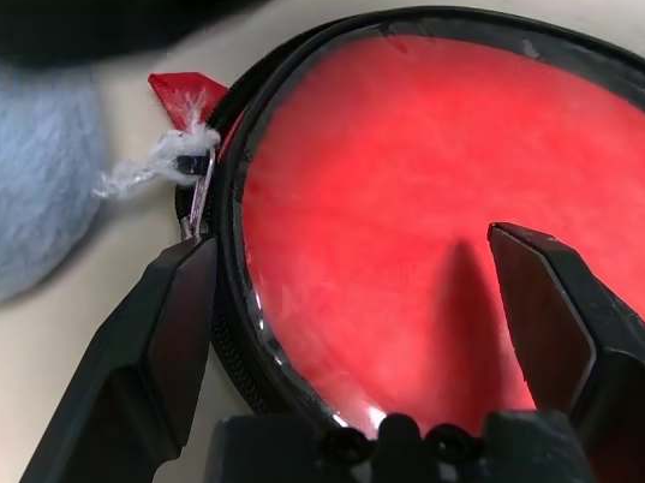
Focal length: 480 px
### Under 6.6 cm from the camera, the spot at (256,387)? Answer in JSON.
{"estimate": false}

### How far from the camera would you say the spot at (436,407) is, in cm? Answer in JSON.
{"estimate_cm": 11.8}

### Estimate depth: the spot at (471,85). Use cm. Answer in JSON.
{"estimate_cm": 16.6}

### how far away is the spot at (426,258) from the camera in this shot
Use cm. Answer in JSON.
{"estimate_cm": 13.3}

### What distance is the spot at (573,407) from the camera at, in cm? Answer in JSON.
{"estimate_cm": 8.1}

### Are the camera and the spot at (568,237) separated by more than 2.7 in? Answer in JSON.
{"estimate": true}

